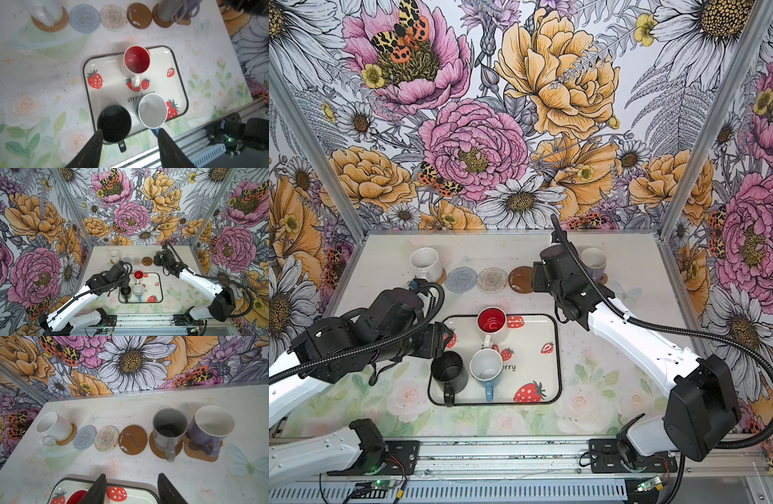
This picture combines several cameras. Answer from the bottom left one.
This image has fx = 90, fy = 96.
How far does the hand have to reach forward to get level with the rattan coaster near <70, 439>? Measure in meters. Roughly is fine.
0.29 m forward.
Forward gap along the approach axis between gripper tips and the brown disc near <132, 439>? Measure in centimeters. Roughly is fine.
About 23 cm.
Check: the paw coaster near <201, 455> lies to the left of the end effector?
No.
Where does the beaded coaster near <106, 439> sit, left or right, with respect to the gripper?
For the beaded coaster near <106, 439>, it's left.
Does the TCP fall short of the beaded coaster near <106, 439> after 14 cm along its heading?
Yes.
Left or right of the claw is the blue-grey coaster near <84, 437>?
I'd say left.
